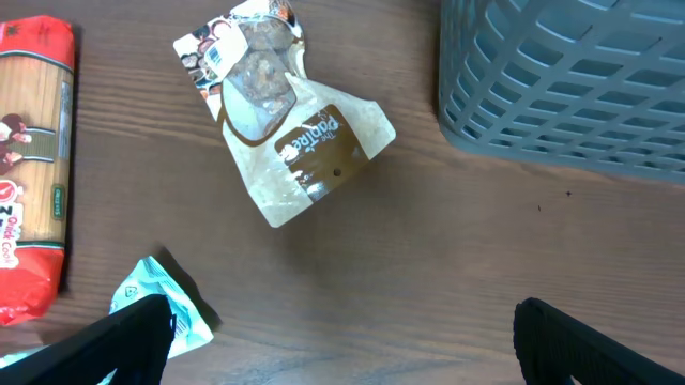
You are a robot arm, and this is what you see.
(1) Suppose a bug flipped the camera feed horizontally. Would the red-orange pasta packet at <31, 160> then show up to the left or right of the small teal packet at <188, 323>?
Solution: right
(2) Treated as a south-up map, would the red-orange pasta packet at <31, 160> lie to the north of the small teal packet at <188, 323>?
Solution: no
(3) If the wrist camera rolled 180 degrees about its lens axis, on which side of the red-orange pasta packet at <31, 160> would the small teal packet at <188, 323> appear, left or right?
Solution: left
